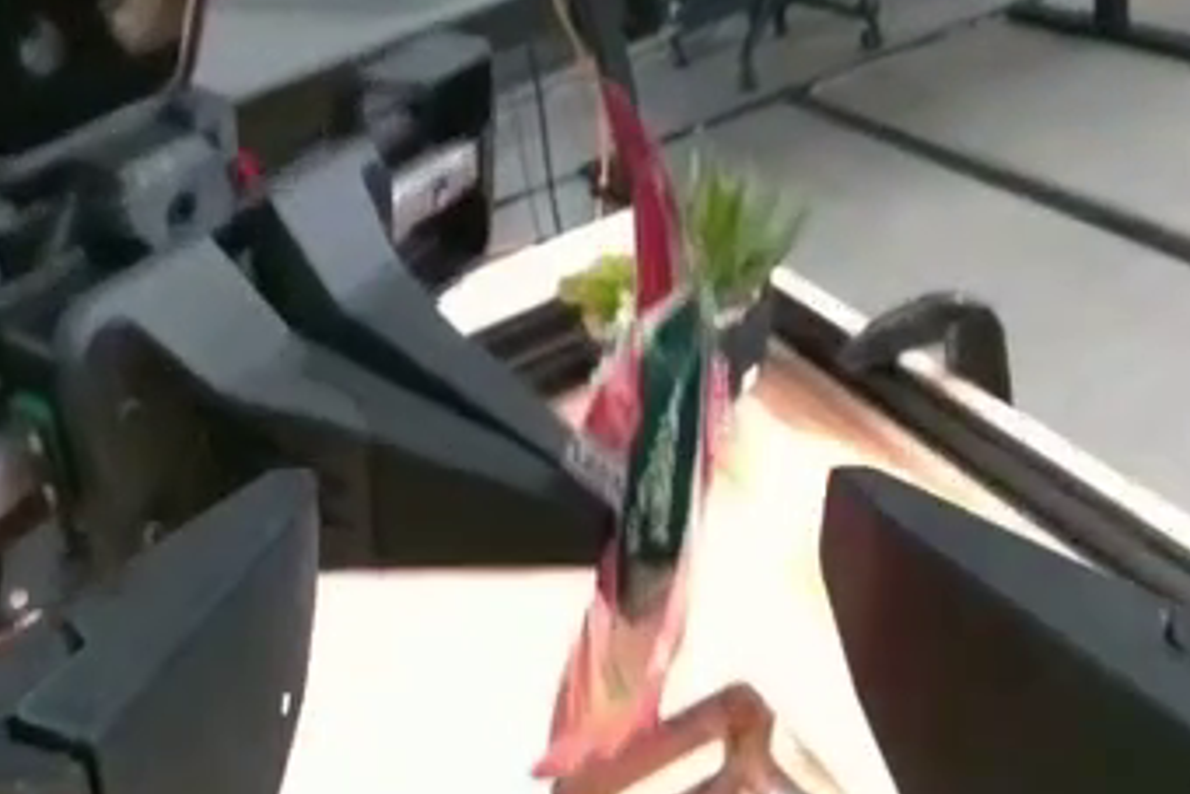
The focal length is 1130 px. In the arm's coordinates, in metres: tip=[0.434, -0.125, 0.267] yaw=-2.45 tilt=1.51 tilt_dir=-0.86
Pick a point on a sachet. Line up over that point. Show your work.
Sachet: pixel (645, 442)
Going straight down, the gripper lands at: (619, 591)
Error right in the picture ≈ 0.007 m
Error up in the picture ≈ 0.006 m
Picture right, in the arm's axes = (cos(yaw), sin(yaw)) = (cos(-2.45), sin(-2.45)) = (-0.770, -0.638)
Picture up, in the arm's axes = (-sin(yaw), cos(yaw)) = (0.638, -0.770)
Move = error right · picture right + error up · picture up = 0.007 · (-0.770, -0.638) + 0.006 · (0.638, -0.770) = (-0.002, -0.009) m
Target = tip + move = (0.434, -0.125) + (-0.002, -0.009) = (0.432, -0.134) m
Length of the move = √((-0.002)² + (-0.009)²) = 0.009 m
Lined up to begin with (within 0.02 m)? 0.009 < 0.02, so yes
